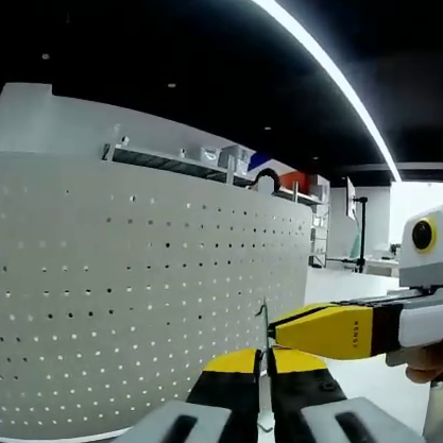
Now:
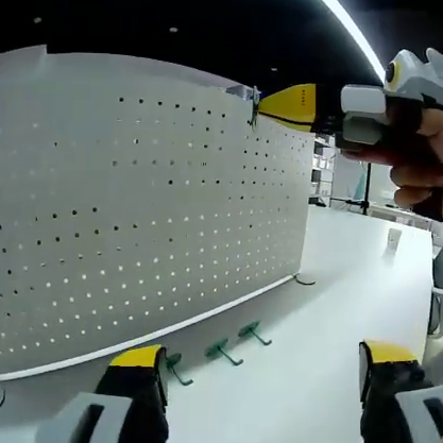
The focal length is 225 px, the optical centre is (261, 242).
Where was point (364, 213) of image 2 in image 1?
[361, 270]
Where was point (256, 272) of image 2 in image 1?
hidden
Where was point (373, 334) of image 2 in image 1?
hidden
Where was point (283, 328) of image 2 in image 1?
hidden
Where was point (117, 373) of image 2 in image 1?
on the gripper
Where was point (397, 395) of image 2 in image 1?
on the gripper
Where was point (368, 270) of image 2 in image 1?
hidden
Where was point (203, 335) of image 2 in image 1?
hidden
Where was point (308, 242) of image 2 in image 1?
hidden
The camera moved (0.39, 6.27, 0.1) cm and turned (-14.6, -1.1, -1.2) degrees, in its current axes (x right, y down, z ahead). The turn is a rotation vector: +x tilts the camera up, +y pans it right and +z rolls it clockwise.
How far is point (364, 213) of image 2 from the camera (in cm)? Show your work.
In image 1: (361, 270)
Lens distortion: too large to triangulate
Depth by eye: about 206.8 cm
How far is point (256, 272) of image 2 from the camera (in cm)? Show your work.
In image 1: hidden, so can't triangulate
Depth by eye: about 45.3 cm
